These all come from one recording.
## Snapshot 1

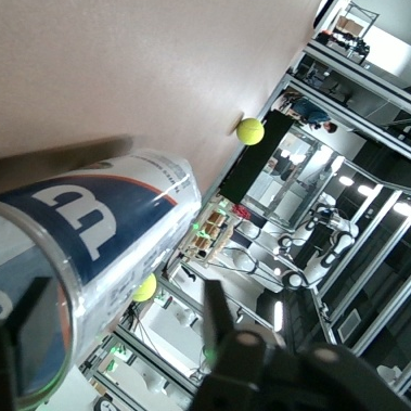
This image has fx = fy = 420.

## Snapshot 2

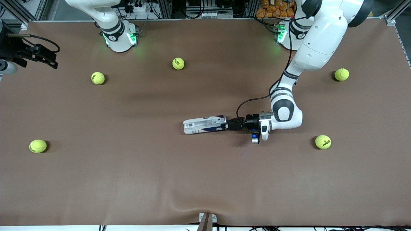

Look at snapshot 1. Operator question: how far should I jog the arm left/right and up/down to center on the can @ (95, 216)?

Left 1.4 centimeters, then up 3.6 centimeters.

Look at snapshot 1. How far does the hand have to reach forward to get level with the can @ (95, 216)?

1.2 centimeters.

